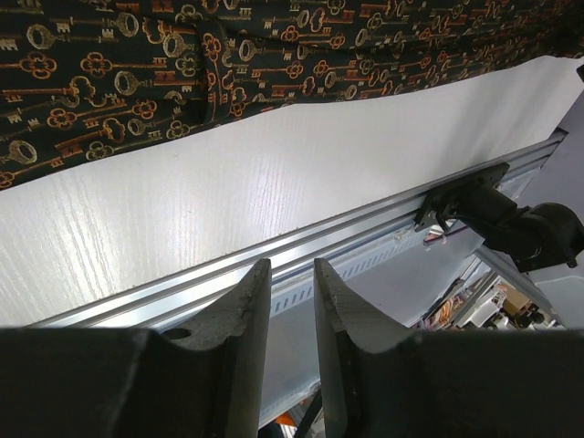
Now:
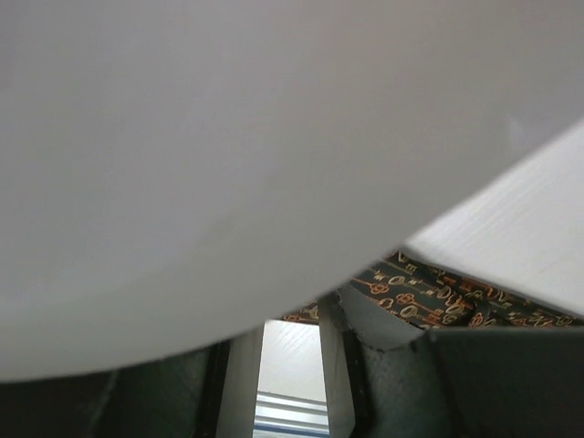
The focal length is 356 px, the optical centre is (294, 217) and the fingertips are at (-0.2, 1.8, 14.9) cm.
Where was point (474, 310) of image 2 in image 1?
[199, 34]
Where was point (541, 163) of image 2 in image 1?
out of view
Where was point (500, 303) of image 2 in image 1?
[234, 12]
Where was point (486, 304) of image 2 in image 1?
[215, 22]
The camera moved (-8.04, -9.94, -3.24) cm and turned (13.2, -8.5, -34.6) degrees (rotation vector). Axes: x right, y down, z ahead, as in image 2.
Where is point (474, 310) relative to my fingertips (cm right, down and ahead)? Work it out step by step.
Same point in image 1: (199, 34)
Lens distortion: small
Without the rotation = (199, 34) rotated by (-13.2, 8.5, 34.6) degrees = (342, 121)
Parallax in y = 121 - 310 = -189 px
Pixels from centre = 121 - 217 = -96 px
Depth = (focal length * move down - pixels from centre * move ahead) / parallax = (356 * (-9.94) - (-96) * (-3.24)) / (-189) = (-3538.64 - 311.04) / (-189) = -3849.68 / (-189) = 20.4 cm
Right of the camera ~ 10.5 cm
Down from the camera ~ 5.4 cm
From the fingertips = (right, down, depth) - fingertips = (10.5, 5.4, 20.4) - (-0.2, 1.8, 14.9) = (10.7, 3.6, 5.5) cm
Between the fingers? no
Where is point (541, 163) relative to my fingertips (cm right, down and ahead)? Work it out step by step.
Same point in image 1: out of view, so can't triangulate
Estimated depth ~ 15.0 cm
Right of the camera ~ 10.6 cm
Down from the camera ~ -2.3 cm
From the fingertips = (right, down, depth) - fingertips = (10.6, -2.3, 15.0) - (-0.2, 1.8, 14.9) = (10.8, -4.1, 0.1) cm
Between the fingers? no
